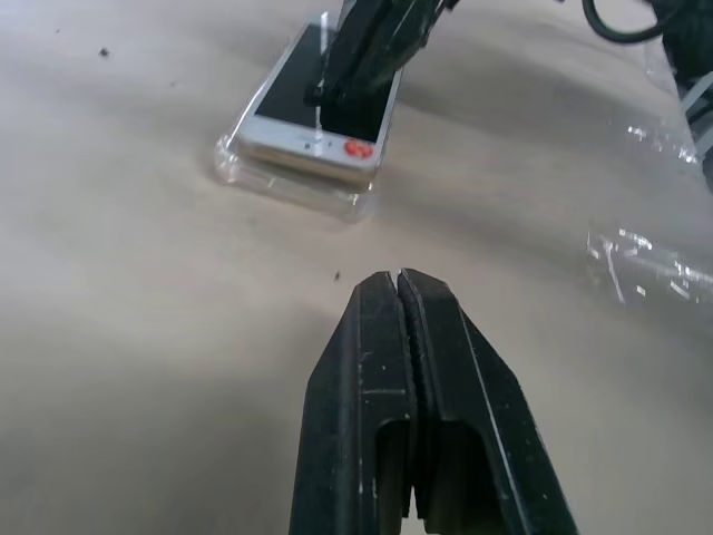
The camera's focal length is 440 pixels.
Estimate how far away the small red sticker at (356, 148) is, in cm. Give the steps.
Real span ≈ 1.1 cm
Opposite edges: (344, 145), (373, 154)
Span in the image = √((373 − 344)² + (154 − 145)²) = 30 px
Distance from the camera = focal length × real span / span in the image = 440 × 1.1 / 30 = 16.1 cm
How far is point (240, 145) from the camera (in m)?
0.159
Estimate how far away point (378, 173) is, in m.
0.179
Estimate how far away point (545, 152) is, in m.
0.213
